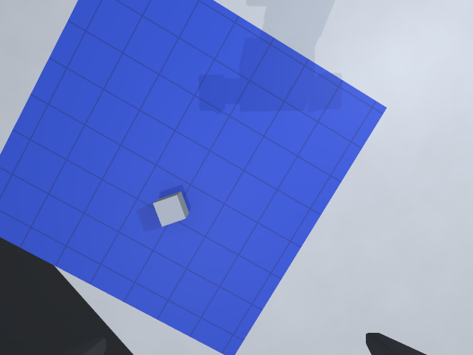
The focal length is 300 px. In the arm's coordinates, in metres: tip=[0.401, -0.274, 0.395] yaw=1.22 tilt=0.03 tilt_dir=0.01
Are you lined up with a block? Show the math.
Block: at (171, 208)
Going straight down, the gripper lands at: (231, 194)
Error right in the picture ≈ -0.079 m
Error up in the picture ≈ -0.012 m
Picture right, in the arm's axes = (cos(yaw), sin(yaw)) = (cos(1.22), sin(1.22)) = (0.344, 0.939)
Picture up, in the arm's axes = (-sin(yaw), cos(yaw)) = (-0.939, 0.344)
Move = error right × picture right + error up × picture up = -0.079 × (0.344, 0.939) + (-0.012) × (-0.939, 0.344) = (-0.016, -0.078) m
Goal = tip + move = (0.401, -0.274) + (-0.016, -0.078) = (0.385, -0.352) m
Distance to move = √((-0.016)² + (-0.078)²) = 0.080 m
Lined up (within 0.02 m)? 0.080 ≥ 0.02, so no
